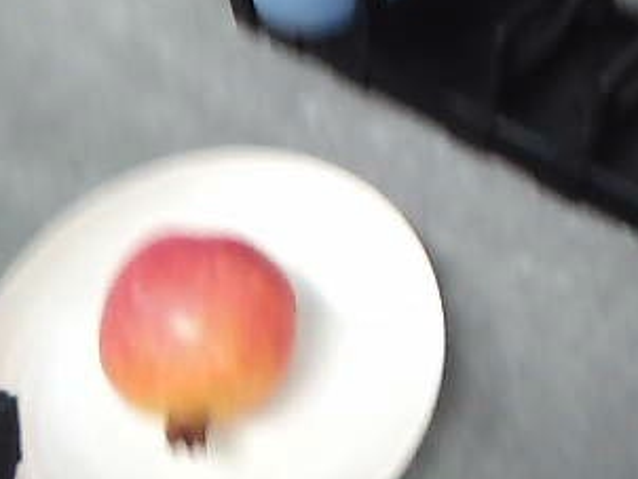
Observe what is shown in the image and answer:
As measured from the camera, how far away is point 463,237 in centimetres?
44.5

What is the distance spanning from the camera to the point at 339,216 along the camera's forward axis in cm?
44.2

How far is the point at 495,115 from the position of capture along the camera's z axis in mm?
453

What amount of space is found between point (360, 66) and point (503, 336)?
17.0 cm

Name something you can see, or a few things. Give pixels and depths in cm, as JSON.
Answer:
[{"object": "fruit", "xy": [197, 328], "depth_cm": 36.4}, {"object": "plate", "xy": [377, 323], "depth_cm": 41.6}]

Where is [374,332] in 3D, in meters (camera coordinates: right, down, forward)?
(0.024, 0.040, 0.414)

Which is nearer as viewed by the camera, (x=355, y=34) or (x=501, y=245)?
(x=501, y=245)

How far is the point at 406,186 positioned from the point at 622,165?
0.103m

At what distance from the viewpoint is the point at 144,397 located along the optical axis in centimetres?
38.0

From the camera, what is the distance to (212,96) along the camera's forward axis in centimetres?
52.7

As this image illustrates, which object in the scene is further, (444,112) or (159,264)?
(444,112)

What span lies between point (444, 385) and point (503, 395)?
0.025 metres

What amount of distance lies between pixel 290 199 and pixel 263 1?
0.095m

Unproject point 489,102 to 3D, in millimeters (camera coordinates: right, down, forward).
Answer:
(81, -65, 449)

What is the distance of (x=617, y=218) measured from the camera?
0.433 metres

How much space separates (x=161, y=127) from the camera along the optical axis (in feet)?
1.700

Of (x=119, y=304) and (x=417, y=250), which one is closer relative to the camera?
(x=119, y=304)

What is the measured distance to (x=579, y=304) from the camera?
414mm
